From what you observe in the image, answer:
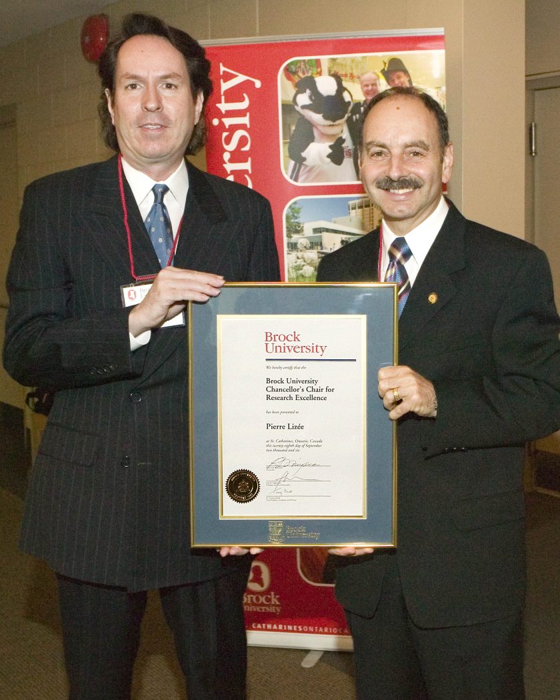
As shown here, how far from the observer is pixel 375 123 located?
1.75 meters

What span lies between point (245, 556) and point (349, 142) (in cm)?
151

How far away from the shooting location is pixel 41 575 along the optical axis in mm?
3939

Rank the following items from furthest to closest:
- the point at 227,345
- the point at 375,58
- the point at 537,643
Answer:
the point at 537,643, the point at 375,58, the point at 227,345

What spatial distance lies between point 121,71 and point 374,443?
0.97 m

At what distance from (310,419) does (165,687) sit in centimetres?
175

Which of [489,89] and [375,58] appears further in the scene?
[489,89]

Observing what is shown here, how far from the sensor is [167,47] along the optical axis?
174 centimetres

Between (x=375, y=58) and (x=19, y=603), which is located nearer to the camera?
(x=375, y=58)

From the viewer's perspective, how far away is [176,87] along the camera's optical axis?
175 cm

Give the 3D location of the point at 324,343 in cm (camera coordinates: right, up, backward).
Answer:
(9, 1, -155)

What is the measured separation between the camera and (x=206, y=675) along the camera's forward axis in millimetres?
1793

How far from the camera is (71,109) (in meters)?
5.61

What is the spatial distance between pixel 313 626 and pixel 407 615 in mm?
1460

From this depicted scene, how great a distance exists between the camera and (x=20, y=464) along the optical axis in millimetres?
5941

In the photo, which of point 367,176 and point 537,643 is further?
point 537,643

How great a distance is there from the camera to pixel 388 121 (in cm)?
173

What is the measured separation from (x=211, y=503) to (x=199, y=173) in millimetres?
775

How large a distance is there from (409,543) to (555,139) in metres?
4.04

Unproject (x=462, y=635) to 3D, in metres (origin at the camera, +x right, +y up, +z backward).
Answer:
(0.38, -0.59, -1.64)

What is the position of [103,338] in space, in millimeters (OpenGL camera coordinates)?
(-356, 24, -1605)

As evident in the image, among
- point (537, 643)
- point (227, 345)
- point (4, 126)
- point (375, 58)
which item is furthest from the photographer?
point (4, 126)

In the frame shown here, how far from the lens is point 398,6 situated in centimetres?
332
